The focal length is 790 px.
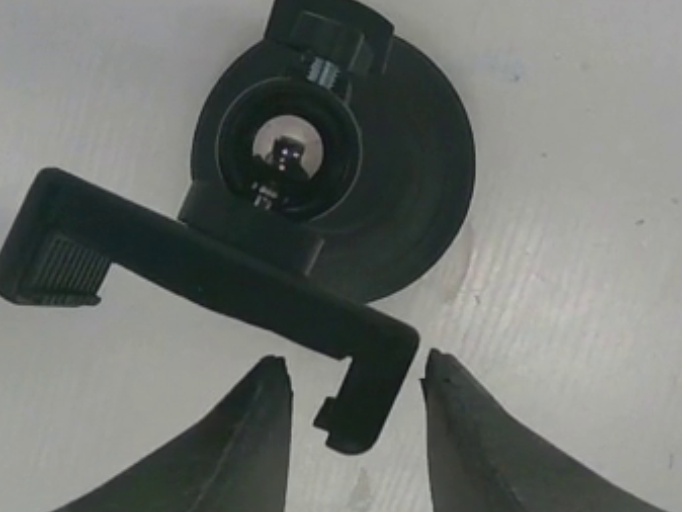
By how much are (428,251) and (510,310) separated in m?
0.044

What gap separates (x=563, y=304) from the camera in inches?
12.68

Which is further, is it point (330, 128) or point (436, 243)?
point (436, 243)

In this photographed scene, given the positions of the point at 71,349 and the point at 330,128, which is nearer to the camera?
the point at 330,128

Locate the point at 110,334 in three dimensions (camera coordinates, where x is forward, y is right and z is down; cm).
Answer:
(33.0, -9.6, 3.3)

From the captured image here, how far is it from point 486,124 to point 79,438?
21.4 centimetres

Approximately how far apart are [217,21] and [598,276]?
0.185 m

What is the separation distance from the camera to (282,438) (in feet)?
0.406

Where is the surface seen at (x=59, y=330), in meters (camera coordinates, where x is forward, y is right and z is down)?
(0.330, -0.117, 0.031)

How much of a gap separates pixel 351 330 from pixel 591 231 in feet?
0.698

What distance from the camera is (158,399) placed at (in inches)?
13.03

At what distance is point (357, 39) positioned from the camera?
15.5 centimetres

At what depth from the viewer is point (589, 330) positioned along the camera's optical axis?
322 mm

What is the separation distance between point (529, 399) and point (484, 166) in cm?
9.8

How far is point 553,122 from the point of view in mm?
317

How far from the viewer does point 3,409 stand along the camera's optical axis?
33.4cm

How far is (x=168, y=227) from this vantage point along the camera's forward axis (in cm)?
13.5

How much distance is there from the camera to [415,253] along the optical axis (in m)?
0.312

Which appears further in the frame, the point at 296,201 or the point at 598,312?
the point at 598,312

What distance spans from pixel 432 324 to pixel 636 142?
11.1 cm

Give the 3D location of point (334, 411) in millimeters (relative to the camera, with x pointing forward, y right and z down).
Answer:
(133, -1, 26)
